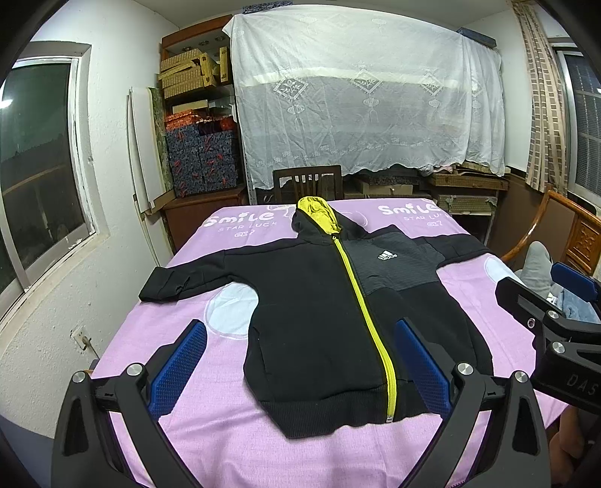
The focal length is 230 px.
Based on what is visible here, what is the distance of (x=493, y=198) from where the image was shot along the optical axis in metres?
1.241

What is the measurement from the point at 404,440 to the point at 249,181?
1.466m

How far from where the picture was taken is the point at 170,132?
1.273 m

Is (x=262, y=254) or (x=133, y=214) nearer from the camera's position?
(x=262, y=254)

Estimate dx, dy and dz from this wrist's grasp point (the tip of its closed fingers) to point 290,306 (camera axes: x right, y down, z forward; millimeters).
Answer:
(-18, 50, 250)

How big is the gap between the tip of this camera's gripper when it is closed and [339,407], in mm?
159

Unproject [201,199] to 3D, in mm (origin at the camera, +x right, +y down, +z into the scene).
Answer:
(-652, -362, 1385)

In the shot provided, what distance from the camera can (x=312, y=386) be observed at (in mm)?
234

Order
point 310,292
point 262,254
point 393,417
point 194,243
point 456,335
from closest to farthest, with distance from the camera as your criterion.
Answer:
point 393,417 < point 456,335 < point 310,292 < point 262,254 < point 194,243

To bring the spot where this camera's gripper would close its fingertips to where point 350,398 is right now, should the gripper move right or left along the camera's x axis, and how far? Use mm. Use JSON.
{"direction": "right", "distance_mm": 54}

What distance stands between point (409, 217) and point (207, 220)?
70.0cm

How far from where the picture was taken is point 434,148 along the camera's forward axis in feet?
3.844

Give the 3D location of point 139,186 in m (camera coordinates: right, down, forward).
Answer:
(-1.003, -0.425, 1.134)

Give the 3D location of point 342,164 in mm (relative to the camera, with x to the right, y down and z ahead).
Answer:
(240, -531, 1264)

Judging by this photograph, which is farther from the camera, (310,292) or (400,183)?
(400,183)

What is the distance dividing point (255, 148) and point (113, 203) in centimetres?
88.8

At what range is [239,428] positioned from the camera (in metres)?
0.203

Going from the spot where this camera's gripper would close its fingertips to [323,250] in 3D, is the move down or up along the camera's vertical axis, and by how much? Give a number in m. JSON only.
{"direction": "up", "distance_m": 0.044}

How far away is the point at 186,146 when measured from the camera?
4.370 ft

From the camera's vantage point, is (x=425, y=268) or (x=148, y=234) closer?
(x=425, y=268)

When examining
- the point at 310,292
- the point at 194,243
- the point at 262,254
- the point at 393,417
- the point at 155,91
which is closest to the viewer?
the point at 393,417

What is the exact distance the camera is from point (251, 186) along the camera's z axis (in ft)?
4.648

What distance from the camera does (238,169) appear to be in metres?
1.446

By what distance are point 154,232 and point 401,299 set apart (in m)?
1.548

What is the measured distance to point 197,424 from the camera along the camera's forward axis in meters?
0.199

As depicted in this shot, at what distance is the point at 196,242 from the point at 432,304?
62.2 centimetres

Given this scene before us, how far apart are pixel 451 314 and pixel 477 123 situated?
60.14 inches
